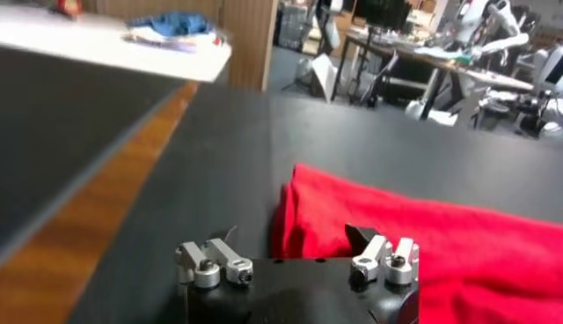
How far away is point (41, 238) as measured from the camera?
207 millimetres

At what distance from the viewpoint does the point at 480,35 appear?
98.40 inches

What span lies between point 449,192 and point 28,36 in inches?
35.83

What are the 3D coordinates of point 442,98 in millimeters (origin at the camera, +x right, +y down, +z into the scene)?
(1604, -646, 2859)

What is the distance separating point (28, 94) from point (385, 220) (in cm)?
49.8

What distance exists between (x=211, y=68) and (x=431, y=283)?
0.689m

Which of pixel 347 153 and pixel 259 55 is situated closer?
pixel 347 153

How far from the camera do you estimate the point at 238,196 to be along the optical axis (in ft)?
0.963

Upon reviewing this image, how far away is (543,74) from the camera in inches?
67.93

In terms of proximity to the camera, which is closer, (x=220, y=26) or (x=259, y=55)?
(x=259, y=55)

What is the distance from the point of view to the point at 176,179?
0.299 metres

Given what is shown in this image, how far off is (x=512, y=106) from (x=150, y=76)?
68.47 inches

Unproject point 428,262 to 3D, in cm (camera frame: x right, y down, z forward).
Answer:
(12.3, 8.3, 24.0)

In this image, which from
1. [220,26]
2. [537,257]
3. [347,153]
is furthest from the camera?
[220,26]

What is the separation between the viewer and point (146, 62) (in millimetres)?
644

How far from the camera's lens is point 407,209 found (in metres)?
0.295

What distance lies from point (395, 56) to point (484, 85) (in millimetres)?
738

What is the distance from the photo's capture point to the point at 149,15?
1.198 meters

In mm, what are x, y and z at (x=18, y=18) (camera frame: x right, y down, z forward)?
(-724, -400, 794)

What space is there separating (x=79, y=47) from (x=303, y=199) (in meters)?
0.681

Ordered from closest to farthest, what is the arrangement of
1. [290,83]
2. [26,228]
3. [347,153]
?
[26,228] → [347,153] → [290,83]

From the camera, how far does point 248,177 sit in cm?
32.7

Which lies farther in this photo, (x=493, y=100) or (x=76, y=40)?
(x=493, y=100)
